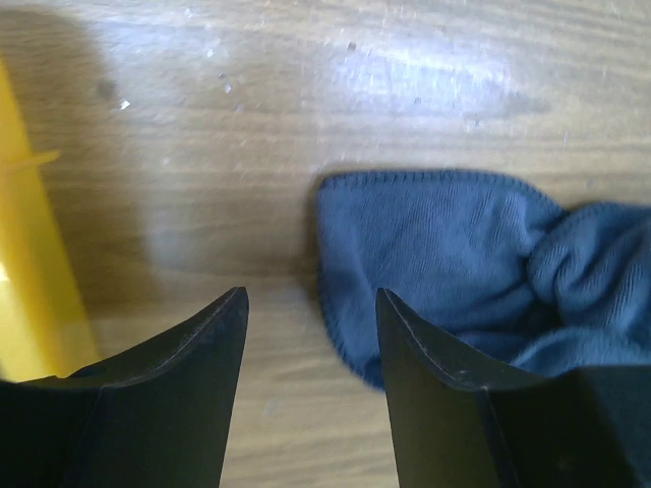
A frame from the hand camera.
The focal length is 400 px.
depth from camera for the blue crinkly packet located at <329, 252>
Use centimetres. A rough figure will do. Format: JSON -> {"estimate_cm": null}
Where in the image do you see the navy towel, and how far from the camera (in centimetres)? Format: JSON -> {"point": [436, 255], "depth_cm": 18}
